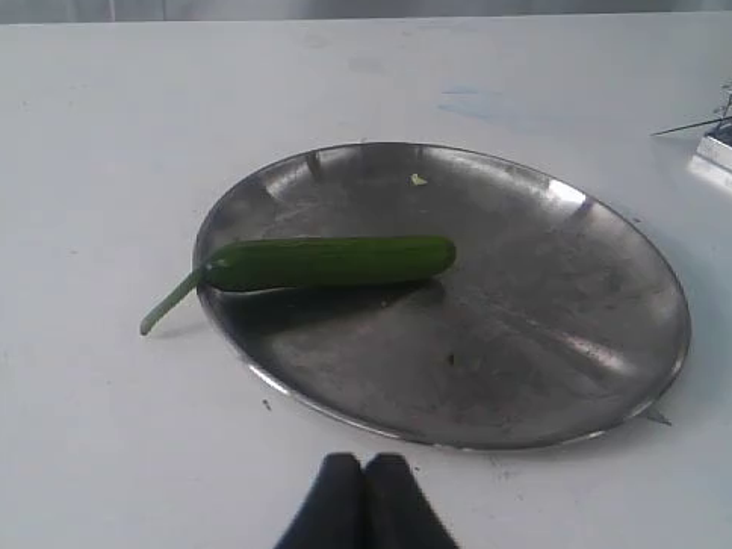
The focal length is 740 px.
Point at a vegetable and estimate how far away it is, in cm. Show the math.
Location: (327, 263)
Edge pixels: (173, 291), (448, 239)
Span in the image = √((448 - 173)² + (291 - 239)²) = 280 px
True span ≈ 13.7 cm
Distance from the camera = focal length × true span / span in the image = 740 × 13.7 / 280 = 36.2 cm
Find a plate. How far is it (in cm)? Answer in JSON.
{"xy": [539, 359], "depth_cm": 34.2}
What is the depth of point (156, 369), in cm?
31.9
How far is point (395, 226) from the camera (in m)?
0.414
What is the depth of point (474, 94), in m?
0.625
